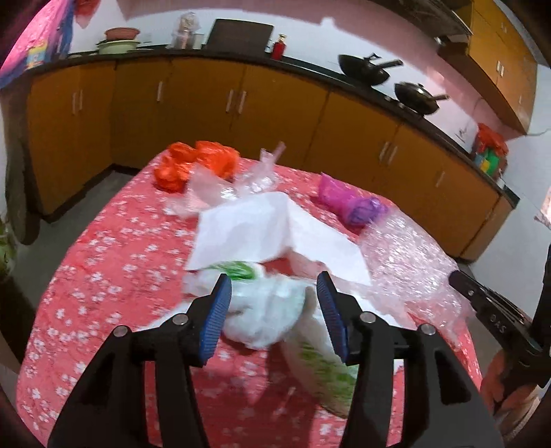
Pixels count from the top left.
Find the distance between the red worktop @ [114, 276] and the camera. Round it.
0.15 m, roughly.

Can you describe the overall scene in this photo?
A kitchen-like room has a table covered with a patterned red cloth and piled with crumpled plastic bags in white, orange, purple and green. Behind it are brown cabinets with a dark countertop holding pans and other kitchen items. Black gripper fingers reach in from the bottom, and another black robotic device is visible at the right.

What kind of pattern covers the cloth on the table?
A small white floral print on red

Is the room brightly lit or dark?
Brightly lit

